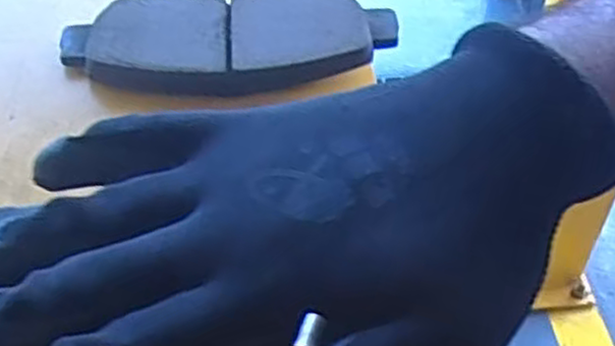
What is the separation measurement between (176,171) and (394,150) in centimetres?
6.9

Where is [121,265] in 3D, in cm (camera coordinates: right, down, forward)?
(-5.2, 2.6, 21.0)

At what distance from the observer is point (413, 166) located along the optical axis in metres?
0.21

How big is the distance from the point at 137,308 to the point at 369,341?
0.204ft

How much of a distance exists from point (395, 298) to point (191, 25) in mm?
177

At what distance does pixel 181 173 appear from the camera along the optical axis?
234 mm

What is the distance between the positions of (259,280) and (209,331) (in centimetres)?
1.8

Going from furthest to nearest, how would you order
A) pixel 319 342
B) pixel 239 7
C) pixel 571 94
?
pixel 239 7, pixel 571 94, pixel 319 342

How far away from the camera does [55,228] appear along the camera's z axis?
226 mm

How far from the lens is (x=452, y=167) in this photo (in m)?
0.21

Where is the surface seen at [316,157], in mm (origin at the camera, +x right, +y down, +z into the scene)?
(3, -5, 221)

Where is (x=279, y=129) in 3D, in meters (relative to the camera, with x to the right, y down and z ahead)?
(-0.009, -0.013, 0.235)

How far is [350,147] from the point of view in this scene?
0.727 feet

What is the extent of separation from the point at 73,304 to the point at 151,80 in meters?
0.13

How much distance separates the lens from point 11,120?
305 mm

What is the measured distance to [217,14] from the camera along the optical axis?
0.33 meters

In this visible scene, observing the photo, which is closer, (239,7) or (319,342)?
(319,342)

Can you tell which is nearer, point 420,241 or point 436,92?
point 420,241

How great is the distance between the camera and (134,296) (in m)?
0.20

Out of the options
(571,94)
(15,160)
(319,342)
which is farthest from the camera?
(15,160)

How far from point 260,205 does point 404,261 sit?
0.144ft

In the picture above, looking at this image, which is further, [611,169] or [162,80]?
[162,80]

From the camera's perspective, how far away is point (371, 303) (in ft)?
0.64
